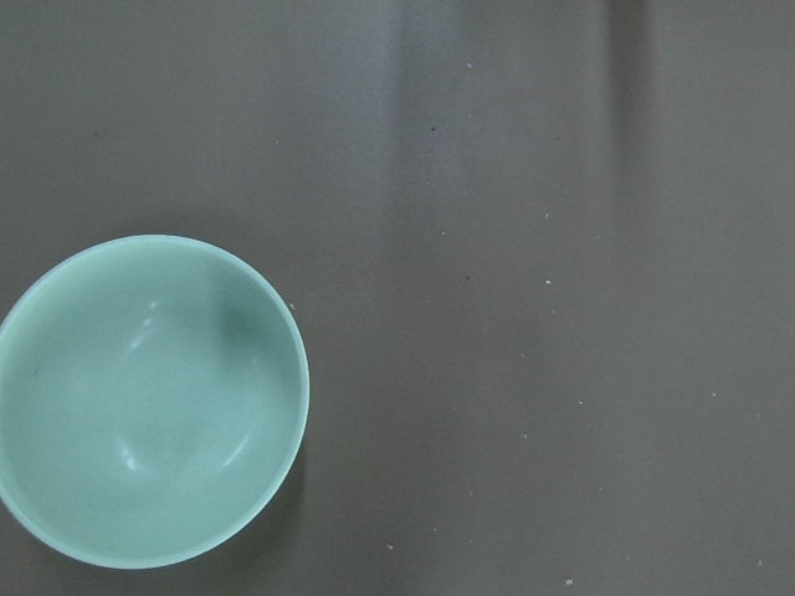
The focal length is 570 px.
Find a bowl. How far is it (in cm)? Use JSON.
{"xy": [155, 371], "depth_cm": 28.2}
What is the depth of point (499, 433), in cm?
29.0
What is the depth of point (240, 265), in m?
0.25
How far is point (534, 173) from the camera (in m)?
0.31
